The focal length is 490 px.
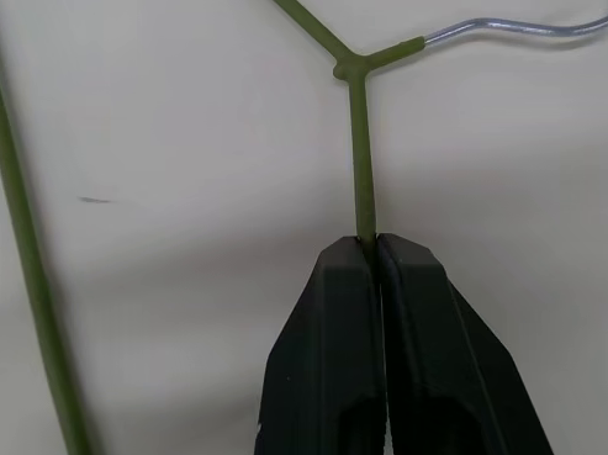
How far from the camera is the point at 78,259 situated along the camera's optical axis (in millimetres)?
107

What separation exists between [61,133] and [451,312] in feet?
0.311

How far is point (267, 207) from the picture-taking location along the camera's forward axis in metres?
0.106

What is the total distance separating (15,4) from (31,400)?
9.4cm

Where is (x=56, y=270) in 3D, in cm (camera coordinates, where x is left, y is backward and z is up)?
(5.3, -10.6, -0.9)

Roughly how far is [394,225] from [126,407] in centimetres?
6.7

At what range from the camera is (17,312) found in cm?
10.4

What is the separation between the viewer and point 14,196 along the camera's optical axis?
0.108m

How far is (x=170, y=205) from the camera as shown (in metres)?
0.109

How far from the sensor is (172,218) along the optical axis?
0.108 metres

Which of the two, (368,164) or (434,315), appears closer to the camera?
(434,315)

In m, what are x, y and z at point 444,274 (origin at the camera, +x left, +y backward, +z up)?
(-0.022, -0.076, -0.007)

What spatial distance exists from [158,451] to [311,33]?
9.5cm

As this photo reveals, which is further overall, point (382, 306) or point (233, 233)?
point (233, 233)

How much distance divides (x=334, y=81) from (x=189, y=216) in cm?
4.5

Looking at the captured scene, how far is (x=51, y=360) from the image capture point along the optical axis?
101mm

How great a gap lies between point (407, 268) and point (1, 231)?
88 millimetres

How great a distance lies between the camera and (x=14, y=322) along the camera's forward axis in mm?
104

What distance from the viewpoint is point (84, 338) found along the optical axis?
103 millimetres

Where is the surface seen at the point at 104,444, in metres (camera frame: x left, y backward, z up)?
(0.040, -0.099, -0.043)
